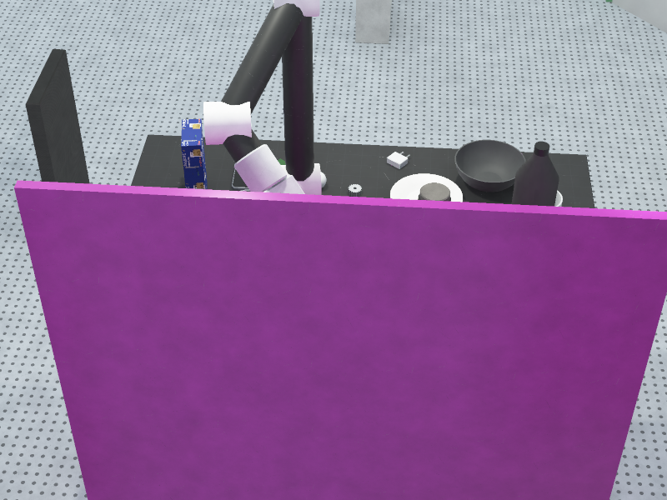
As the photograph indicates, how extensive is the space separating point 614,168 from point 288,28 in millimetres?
2456

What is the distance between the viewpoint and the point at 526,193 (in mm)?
2272

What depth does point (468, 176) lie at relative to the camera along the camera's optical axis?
256.8 cm

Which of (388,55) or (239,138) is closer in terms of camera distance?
(239,138)

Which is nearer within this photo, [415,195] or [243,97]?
[243,97]

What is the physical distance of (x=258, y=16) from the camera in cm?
507.3

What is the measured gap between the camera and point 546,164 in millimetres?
2247

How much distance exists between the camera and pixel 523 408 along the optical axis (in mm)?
2136

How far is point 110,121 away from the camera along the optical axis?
4456 millimetres

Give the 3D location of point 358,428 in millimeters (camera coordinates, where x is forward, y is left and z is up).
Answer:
(2211, -50, -352)

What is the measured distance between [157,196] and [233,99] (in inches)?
10.96

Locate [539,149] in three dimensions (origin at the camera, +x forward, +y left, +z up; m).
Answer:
(2.228, -0.408, 0.199)

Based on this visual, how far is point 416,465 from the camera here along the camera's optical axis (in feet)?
7.46

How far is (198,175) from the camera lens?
2503 millimetres

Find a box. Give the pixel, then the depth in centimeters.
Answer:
[193,154], 246.4 centimeters

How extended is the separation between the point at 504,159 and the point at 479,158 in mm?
57

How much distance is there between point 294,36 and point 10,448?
171.6 cm

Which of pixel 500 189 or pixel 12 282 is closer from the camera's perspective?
pixel 500 189
